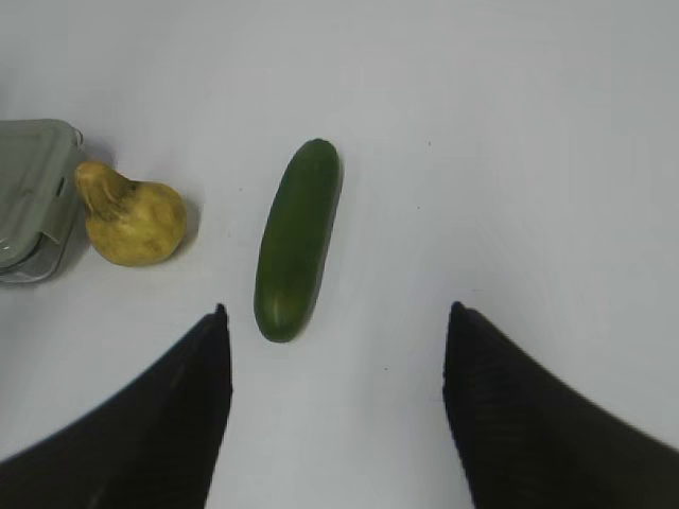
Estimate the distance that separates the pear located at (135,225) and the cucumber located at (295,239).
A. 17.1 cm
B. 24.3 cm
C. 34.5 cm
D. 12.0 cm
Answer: D
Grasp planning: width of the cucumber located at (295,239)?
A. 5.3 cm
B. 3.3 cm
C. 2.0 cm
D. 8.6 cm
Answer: A
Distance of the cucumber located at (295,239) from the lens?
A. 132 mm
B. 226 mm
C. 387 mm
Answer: C
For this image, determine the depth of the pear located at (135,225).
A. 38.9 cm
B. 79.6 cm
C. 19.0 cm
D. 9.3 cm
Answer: A
